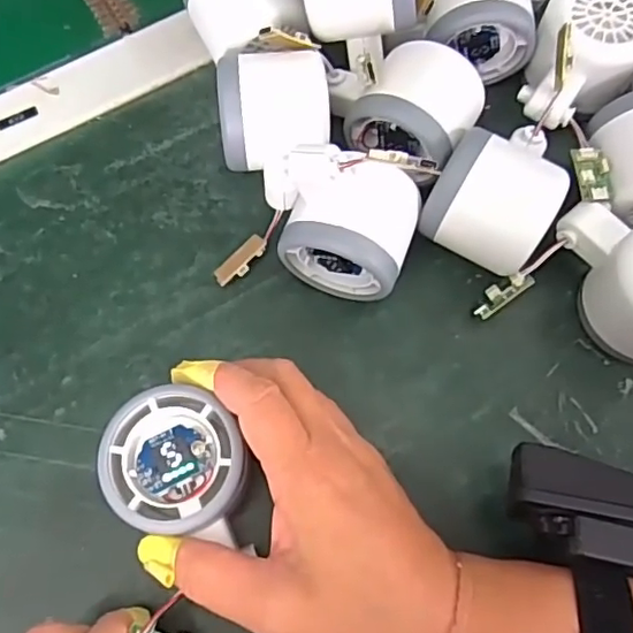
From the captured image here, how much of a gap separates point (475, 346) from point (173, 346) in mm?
154

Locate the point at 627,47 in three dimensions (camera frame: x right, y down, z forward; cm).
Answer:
(15.8, -13.7, 33.1)

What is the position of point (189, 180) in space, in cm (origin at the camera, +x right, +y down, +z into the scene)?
(-7.2, -7.7, 35.8)

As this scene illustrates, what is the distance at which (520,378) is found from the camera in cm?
32.8

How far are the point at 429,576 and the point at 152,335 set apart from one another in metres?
0.174

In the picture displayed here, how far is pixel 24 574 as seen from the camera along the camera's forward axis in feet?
0.961

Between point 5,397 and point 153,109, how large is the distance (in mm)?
179

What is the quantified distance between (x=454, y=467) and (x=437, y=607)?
3.32 inches

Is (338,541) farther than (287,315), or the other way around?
(287,315)

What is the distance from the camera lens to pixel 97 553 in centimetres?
29.9

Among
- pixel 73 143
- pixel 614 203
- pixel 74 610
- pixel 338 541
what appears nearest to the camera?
pixel 338 541

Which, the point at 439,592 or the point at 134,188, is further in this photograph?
the point at 134,188

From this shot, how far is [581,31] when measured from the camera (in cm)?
32.9

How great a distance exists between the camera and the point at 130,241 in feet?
1.135

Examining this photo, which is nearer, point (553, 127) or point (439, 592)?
point (439, 592)

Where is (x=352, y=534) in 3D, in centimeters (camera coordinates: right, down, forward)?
(1.3, 7.8, 23.6)

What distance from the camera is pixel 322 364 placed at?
32.4cm

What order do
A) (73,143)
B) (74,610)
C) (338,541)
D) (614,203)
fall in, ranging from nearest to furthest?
(338,541) → (74,610) → (614,203) → (73,143)

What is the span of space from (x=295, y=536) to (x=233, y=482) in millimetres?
35

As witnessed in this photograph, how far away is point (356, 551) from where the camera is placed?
23.5cm

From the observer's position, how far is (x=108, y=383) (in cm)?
32.2

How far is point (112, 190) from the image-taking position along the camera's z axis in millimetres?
354

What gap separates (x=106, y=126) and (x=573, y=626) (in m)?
0.331
